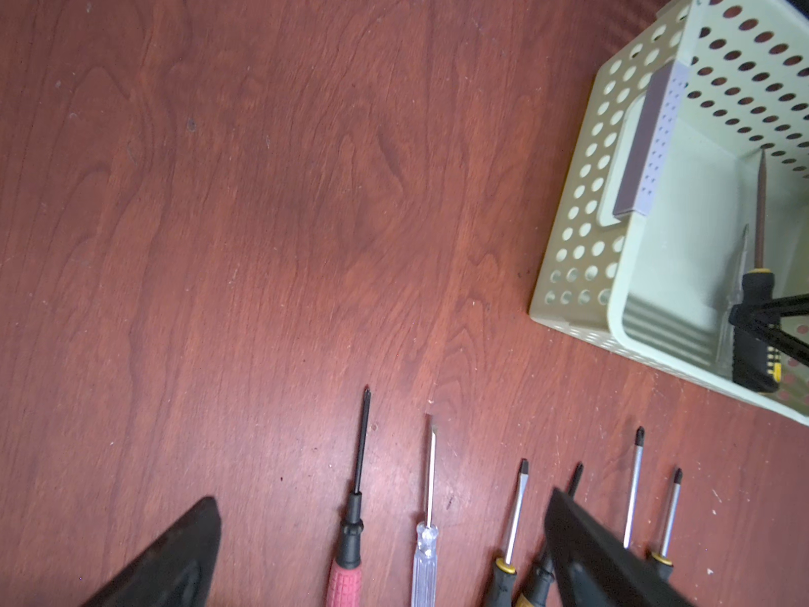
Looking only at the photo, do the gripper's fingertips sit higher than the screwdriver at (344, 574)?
yes
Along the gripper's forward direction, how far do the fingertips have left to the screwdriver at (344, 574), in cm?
6.2 cm
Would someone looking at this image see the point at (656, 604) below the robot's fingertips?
yes
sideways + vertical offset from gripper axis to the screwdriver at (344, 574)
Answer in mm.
left by 28 mm, then down by 155 mm
